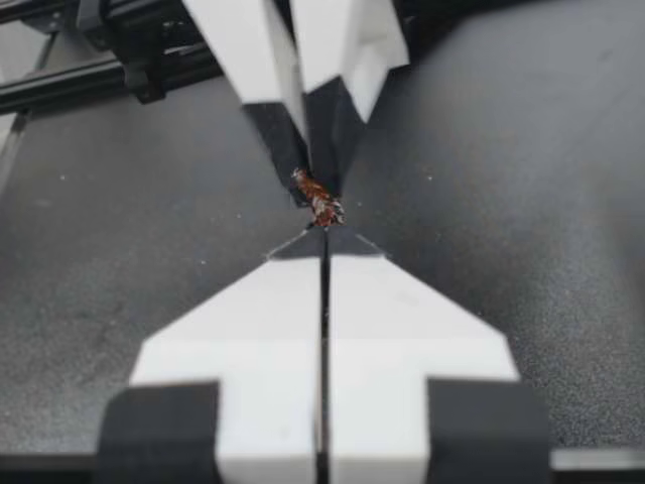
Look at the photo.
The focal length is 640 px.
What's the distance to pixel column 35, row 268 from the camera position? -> Around 0.458 metres.
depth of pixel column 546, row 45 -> Around 0.493 metres.
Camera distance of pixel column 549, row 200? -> Around 0.399 metres.
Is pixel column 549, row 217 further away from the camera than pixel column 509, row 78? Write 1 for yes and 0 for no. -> 0
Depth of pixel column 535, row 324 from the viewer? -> Around 0.348 metres.
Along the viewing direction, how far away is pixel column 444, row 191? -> Around 0.422 metres.
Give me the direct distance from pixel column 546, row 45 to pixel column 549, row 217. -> Around 0.175 metres.
